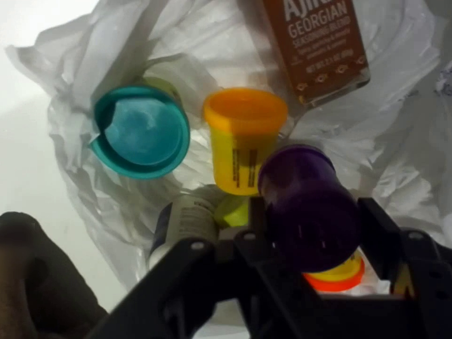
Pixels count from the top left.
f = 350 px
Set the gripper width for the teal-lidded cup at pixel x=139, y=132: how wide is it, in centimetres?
About 4.6 cm.
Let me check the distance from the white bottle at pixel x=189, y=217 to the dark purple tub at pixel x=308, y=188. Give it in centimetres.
Looks like 10.4 cm.
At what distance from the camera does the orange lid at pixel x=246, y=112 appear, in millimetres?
It's roughly 196 mm from the lens.
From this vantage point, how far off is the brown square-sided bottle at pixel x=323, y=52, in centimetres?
Close to 17.8 cm.
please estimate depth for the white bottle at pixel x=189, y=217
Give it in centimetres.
Maybe 22.4 cm.
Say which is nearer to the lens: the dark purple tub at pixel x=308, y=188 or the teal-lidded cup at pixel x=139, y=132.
The dark purple tub is the nearer one.
